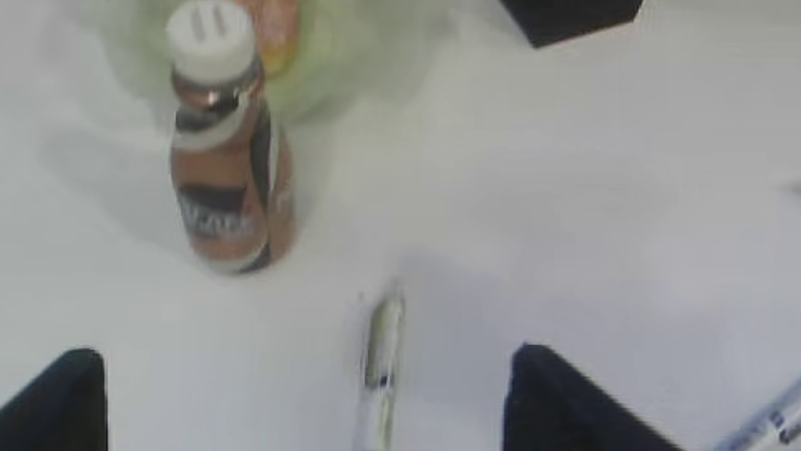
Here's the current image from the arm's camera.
Estimate the bottle seen at x=231, y=160's real width, not how big it looks in the image. Report lengths in millimetres.
44 mm

the white pen seen at x=385, y=324 vs the white cap seen at x=209, y=30, which is further away
the white pen

I want to know how far the bottle seen at x=231, y=160 is from the camera. Report lengths in millimetres.
346 mm

